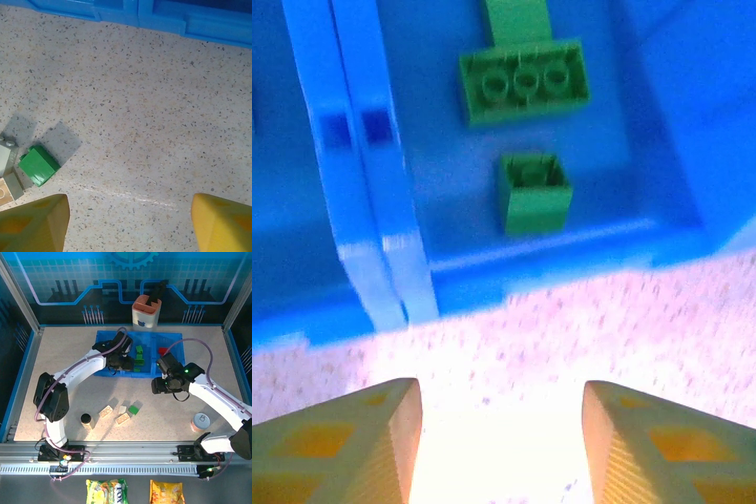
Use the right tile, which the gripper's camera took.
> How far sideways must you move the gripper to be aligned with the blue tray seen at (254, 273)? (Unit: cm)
Left 12.3 cm
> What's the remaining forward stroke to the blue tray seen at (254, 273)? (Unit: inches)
4.1 in
